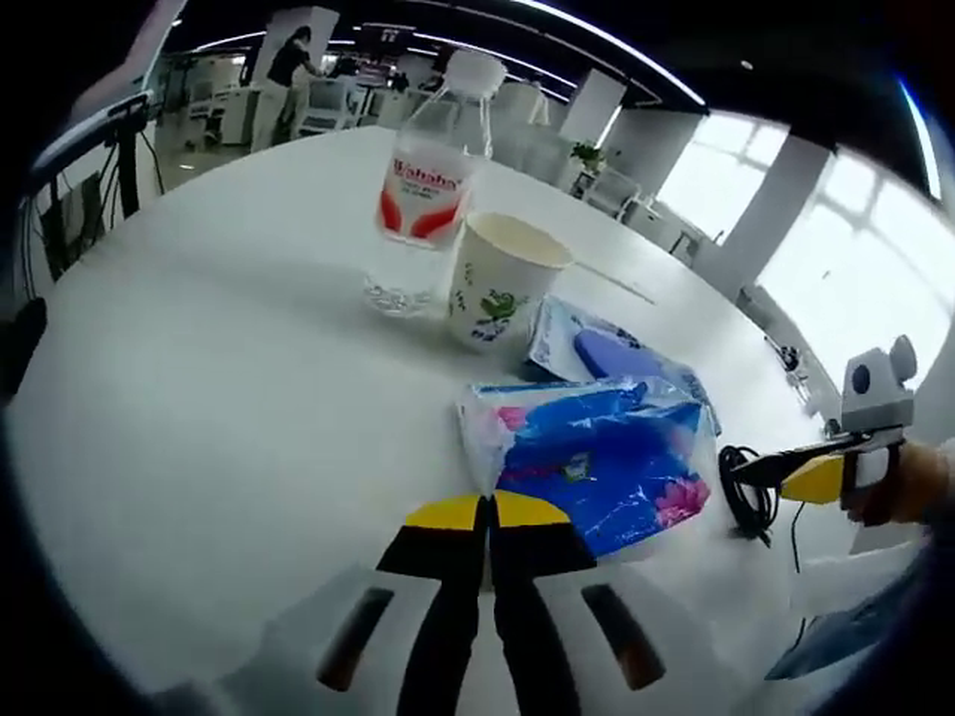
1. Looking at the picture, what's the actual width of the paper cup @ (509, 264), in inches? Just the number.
2.3
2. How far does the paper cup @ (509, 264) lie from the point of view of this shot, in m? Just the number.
0.167
